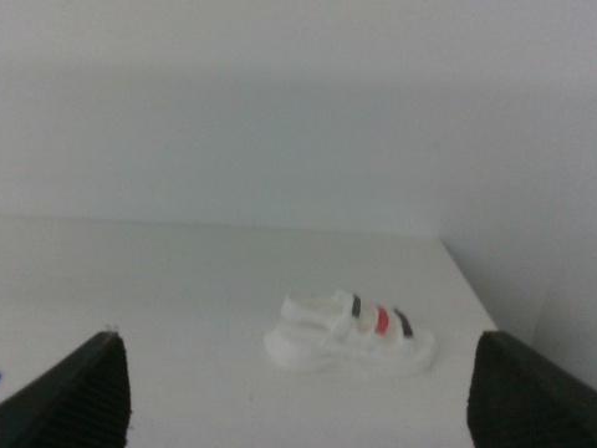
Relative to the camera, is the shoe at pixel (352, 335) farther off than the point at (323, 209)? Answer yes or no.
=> no
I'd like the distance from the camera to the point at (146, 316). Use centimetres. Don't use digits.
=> forty-six centimetres
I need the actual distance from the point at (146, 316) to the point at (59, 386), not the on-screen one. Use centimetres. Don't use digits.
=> thirty-nine centimetres
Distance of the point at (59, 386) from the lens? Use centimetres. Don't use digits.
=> nine centimetres
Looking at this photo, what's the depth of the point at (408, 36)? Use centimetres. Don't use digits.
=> fifty-eight centimetres
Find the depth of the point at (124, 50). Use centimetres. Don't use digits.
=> fifty-seven centimetres
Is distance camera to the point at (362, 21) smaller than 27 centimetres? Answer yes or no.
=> no
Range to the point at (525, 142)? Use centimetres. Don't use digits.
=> sixty-four centimetres
